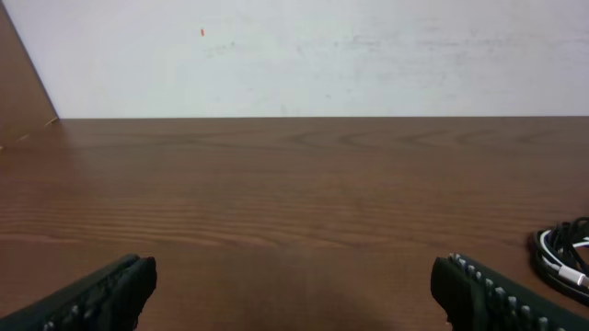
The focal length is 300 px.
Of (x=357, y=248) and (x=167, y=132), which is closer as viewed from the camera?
(x=357, y=248)

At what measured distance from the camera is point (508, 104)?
58.0 cm

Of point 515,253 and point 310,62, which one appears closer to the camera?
point 515,253

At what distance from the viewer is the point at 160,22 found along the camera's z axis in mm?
539

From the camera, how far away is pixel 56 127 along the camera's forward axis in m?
0.61

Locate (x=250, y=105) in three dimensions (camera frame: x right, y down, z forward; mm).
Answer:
(-94, -123, 610)

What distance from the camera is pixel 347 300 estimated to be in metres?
0.27

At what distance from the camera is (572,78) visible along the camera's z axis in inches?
21.67

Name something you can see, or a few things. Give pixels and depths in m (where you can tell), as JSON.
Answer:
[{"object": "cables", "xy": [562, 253]}, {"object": "white wall", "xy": [304, 55], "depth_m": 0.553}]

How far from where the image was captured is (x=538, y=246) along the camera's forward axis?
0.29m

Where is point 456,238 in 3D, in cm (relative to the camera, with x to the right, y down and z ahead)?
(17.4, 7.9, 32.3)

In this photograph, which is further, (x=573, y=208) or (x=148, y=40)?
(x=148, y=40)

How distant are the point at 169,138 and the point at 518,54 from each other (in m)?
0.65

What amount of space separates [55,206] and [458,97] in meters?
0.69

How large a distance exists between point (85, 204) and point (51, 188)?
0.272 ft

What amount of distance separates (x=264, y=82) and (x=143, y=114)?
27.5 cm

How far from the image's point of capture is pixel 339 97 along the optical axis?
0.59 metres

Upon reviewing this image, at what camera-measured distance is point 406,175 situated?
42.8 centimetres
